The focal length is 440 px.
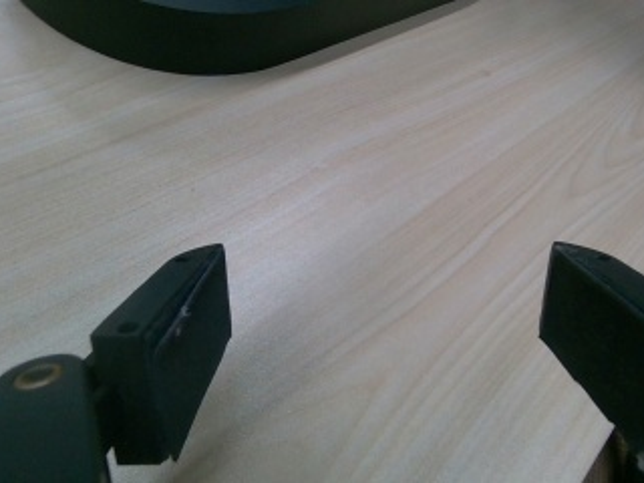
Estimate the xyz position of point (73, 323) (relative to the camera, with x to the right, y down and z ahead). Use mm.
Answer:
(-71, 23, 128)

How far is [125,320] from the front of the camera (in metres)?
0.067

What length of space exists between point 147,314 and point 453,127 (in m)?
0.179

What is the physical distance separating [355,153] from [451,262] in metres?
0.060

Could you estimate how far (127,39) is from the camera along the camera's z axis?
0.163 metres

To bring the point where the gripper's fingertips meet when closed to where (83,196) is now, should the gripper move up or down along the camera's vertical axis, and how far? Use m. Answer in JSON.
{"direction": "up", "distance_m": 0.022}

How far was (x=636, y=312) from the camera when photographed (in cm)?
6.7

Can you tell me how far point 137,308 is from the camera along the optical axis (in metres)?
0.071

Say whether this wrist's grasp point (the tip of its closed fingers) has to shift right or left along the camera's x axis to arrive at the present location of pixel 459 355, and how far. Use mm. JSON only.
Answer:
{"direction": "right", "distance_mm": 34}

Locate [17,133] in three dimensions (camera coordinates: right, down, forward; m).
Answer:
(-0.101, -0.036, 0.150)

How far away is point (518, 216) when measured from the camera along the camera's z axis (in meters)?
0.192

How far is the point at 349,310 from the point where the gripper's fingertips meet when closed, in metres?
0.042

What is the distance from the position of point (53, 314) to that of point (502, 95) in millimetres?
225

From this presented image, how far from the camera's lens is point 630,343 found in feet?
0.225

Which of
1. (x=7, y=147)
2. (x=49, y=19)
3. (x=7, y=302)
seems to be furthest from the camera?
(x=49, y=19)

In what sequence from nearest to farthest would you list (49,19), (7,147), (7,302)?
1. (7,302)
2. (7,147)
3. (49,19)

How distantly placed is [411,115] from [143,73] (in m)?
0.116

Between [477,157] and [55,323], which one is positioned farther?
[477,157]

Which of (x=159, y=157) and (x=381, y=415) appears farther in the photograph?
(x=159, y=157)

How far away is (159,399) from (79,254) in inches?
3.50

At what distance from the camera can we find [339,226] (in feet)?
0.543

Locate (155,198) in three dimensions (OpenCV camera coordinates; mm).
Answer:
(-56, -15, 152)

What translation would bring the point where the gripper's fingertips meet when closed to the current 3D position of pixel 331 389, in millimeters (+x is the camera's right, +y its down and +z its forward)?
(-13, 39, 24)

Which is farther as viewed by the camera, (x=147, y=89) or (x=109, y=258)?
(x=147, y=89)

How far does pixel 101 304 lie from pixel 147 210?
0.113ft

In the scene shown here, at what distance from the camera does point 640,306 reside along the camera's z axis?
2.65 inches

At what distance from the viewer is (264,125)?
0.178 m
